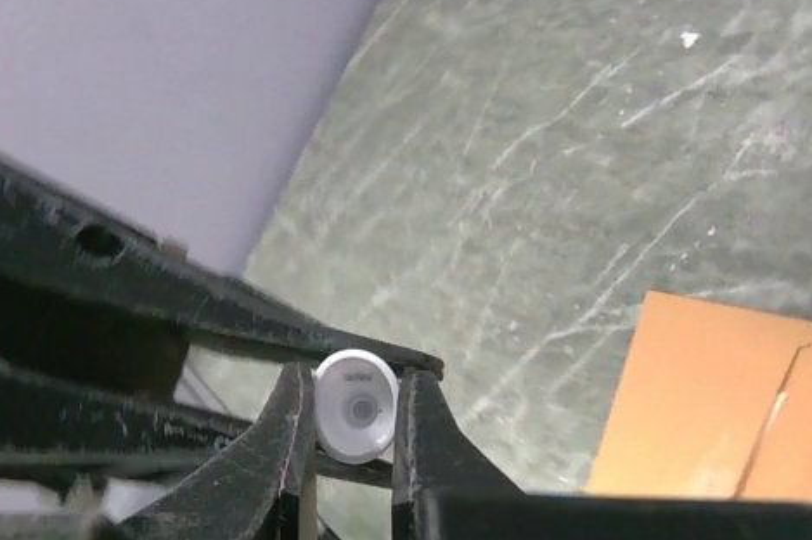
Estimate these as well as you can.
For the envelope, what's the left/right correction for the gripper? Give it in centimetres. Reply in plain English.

Should be 19.4 centimeters to the right.

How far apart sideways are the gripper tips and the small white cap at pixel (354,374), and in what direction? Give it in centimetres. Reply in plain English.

0.4 centimeters to the left or so.

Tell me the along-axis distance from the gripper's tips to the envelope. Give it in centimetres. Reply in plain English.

Estimated 13.4 centimeters.

